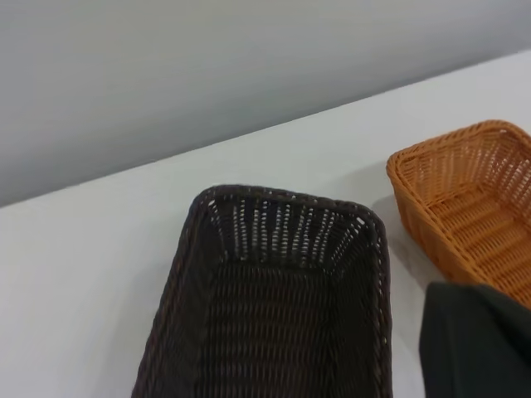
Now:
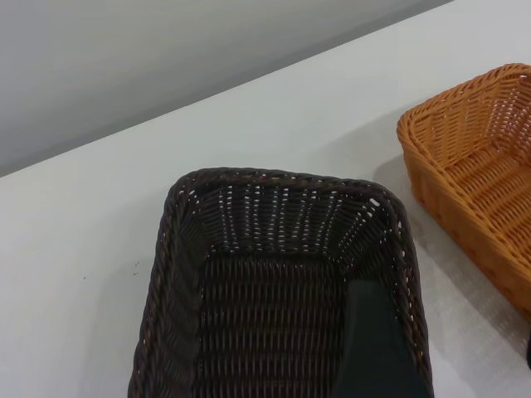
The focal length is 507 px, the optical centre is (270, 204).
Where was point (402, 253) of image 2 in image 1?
[379, 261]
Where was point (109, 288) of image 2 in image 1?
[139, 280]
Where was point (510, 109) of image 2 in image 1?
[493, 159]
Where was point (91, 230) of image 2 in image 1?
[128, 234]
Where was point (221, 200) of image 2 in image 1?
[235, 211]
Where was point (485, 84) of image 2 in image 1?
[468, 135]
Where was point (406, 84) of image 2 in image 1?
[406, 134]
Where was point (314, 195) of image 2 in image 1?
[310, 212]
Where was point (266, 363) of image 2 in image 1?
[261, 349]
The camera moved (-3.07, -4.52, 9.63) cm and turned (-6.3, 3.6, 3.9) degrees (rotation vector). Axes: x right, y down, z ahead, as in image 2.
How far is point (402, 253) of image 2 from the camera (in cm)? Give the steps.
In image 1: (379, 261)
Lens distortion: small
With the camera's turn undone = (379, 261) rotated by (6.3, -3.6, -3.9) degrees = (347, 198)
Disparity in x = 347 - 402 = -55 px
Pixels from centre = 347 - 270 = 77 px
Depth = (focal length · move right - pixels from centre · move ahead) / disparity = (507 · (-3.07) - 77 · 9.63) / (-55) = (-1556.49 - 741.51) / (-55) = -2298 / (-55) = 41.8 cm
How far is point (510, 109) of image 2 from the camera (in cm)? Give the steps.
In image 1: (493, 159)
Lens distortion: small
With the camera's turn undone = (493, 159) rotated by (6.3, -3.6, -3.9) degrees = (454, 90)
Disparity in x = 454 - 510 = -56 px
Pixels from centre = 454 - 270 = 184 px
Depth = (focal length · move right - pixels from centre · move ahead) / disparity = (507 · (-3.07) - 184 · 9.63) / (-56) = (-1556.49 - 1771.92) / (-56) = -3328.41 / (-56) = 59.4 cm
